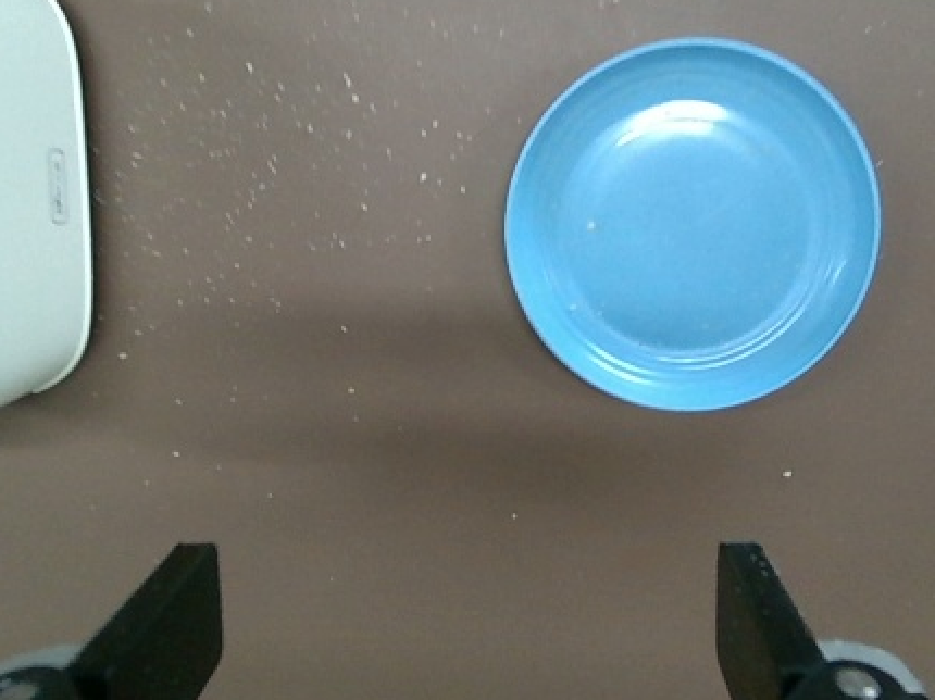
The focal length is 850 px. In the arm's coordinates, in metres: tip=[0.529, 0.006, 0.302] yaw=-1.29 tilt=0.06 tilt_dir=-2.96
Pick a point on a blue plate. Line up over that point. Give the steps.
Blue plate: at (694, 222)
Spot straight below the gripper: (509, 278)
Error right in the picture ≈ 0.102 m
Error up in the picture ≈ 0.025 m
Picture right, in the arm's axes = (cos(yaw), sin(yaw)) = (cos(-1.29), sin(-1.29)) = (0.277, -0.961)
Picture up, in the arm's axes = (-sin(yaw), cos(yaw)) = (0.961, 0.277)
Move = error right × picture right + error up × picture up = 0.102 × (0.277, -0.961) + 0.025 × (0.961, 0.277) = (0.052, -0.091) m
New position = tip + move = (0.529, 0.006) + (0.052, -0.091) = (0.581, -0.085) m
Length of the move = √(0.052² + (-0.091)²) = 0.105 m
Lined up already (within 0.02 m)? 0.105 ≥ 0.02, so no
